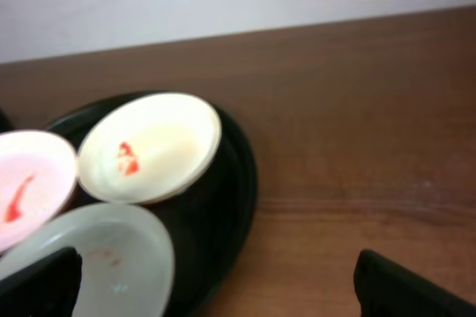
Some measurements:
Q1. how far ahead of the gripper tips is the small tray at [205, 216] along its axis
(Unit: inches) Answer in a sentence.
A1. Moving straight along its axis, the tool tip reaches the level of the small tray at [205, 216] after 6.8 in.

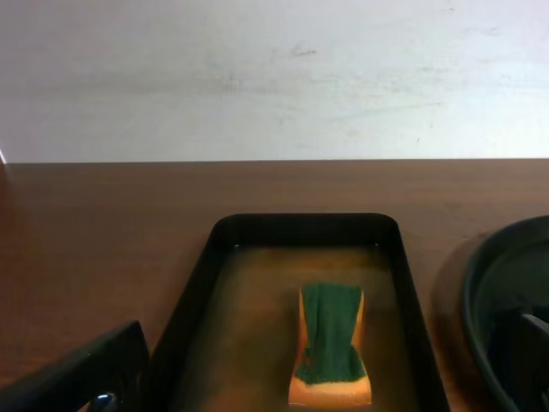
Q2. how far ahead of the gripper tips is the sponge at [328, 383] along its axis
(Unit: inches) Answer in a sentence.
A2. Moving straight along its axis, the tool tip reaches the level of the sponge at [328, 383] after 3.8 in.

